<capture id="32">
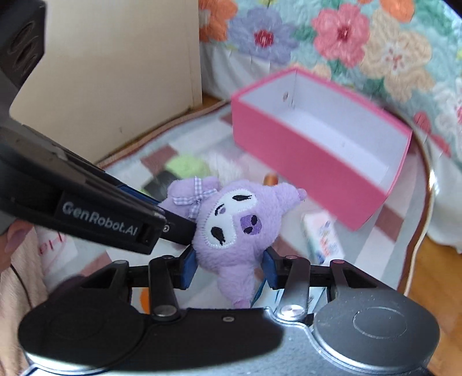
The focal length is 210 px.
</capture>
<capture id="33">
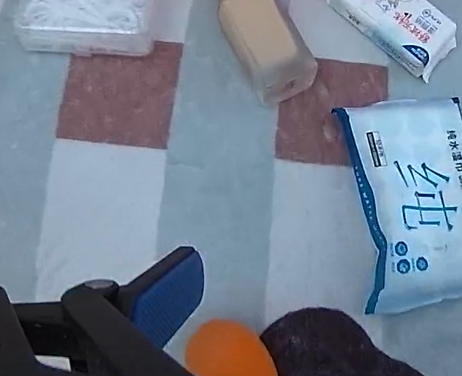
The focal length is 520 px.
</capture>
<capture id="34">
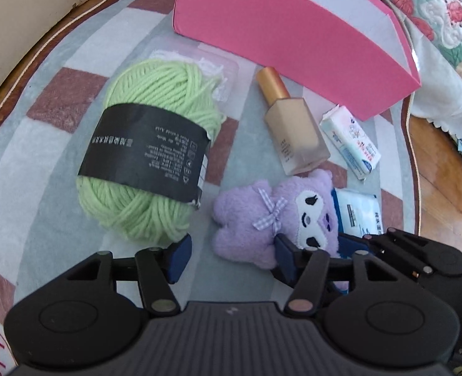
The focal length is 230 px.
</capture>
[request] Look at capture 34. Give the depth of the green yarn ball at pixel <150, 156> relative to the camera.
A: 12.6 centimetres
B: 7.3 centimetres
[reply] A
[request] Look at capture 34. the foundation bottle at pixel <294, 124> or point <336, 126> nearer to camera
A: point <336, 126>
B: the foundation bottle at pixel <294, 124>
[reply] B
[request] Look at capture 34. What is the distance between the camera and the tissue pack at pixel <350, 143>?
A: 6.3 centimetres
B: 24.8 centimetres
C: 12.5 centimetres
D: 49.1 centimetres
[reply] B
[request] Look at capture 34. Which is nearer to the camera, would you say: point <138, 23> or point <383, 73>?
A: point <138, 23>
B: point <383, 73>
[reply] B
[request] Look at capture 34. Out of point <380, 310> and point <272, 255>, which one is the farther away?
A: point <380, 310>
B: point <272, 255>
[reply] B
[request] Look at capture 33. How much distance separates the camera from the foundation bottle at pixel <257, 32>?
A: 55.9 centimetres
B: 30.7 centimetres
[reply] B
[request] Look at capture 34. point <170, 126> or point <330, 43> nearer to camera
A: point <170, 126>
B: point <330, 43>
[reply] A
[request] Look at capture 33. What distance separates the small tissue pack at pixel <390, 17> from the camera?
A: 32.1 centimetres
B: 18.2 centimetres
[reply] A
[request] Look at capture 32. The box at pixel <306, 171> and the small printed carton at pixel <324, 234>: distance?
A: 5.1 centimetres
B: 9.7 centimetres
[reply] B
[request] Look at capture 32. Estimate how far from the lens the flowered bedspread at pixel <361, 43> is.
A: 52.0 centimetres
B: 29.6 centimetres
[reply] B
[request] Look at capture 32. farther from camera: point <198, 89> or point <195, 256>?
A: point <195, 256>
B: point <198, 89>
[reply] B
